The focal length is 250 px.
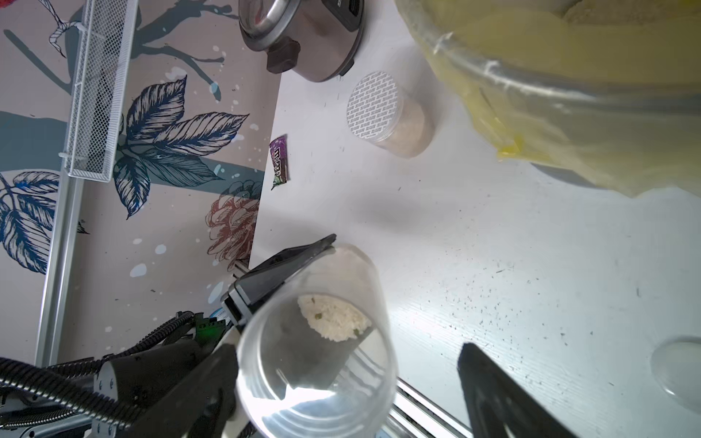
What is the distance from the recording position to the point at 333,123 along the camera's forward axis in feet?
1.77

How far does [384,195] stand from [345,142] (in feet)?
0.49

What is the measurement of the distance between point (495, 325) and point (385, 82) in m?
0.33

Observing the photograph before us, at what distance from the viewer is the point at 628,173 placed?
9.3 centimetres

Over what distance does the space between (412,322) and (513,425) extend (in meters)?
0.36

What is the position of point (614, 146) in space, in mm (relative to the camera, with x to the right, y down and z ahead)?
(94, -23, 86)

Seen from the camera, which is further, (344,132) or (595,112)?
(344,132)

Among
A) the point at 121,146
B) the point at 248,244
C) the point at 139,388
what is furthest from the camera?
the point at 248,244

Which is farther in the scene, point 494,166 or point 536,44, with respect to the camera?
point 494,166

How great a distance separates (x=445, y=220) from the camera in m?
0.38

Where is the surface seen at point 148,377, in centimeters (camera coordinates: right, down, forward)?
(-15.5, 11.6, 19.0)

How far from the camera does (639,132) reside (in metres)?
0.08

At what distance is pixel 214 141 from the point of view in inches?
25.97

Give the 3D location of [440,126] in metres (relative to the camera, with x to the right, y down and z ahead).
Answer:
(0.147, -0.134, 0.391)

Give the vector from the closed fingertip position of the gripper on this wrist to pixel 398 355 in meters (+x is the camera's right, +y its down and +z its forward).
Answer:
(0.083, 0.168, 0.318)

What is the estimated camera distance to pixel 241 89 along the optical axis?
0.68 meters

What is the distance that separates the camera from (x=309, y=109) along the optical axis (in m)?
0.60

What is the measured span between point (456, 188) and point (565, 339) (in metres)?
0.21

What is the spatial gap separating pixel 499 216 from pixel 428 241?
0.10 meters

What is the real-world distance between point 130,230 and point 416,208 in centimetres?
63.7

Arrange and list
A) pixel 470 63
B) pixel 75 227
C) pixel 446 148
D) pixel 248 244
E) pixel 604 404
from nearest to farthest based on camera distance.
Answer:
1. pixel 470 63
2. pixel 604 404
3. pixel 446 148
4. pixel 75 227
5. pixel 248 244

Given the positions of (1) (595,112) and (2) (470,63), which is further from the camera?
(2) (470,63)

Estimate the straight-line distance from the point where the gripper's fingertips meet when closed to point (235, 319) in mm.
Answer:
140

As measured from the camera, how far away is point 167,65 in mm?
554

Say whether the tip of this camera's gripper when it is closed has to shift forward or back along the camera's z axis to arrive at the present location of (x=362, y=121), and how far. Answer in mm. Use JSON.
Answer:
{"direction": "forward", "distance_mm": 241}

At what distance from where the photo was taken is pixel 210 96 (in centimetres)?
62.9

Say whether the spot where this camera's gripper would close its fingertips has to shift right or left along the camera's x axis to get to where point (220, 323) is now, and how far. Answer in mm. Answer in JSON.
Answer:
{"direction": "left", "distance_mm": 155}
